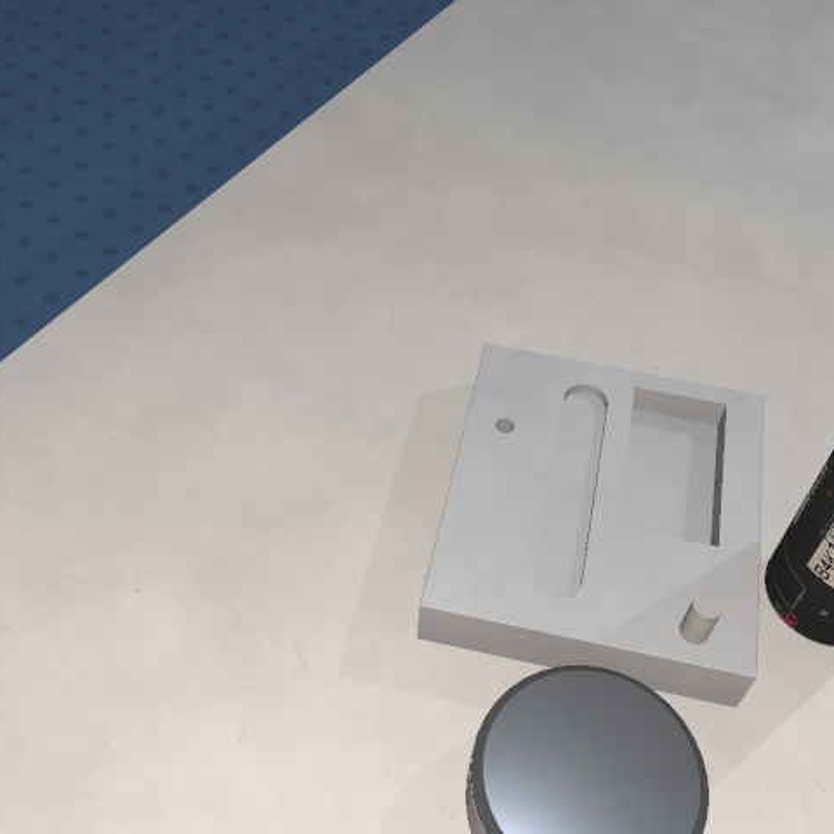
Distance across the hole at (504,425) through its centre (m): 0.008 meters
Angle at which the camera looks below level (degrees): 52 degrees
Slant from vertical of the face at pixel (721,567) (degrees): 90 degrees
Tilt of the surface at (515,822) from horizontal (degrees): 0 degrees
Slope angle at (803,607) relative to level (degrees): 90 degrees
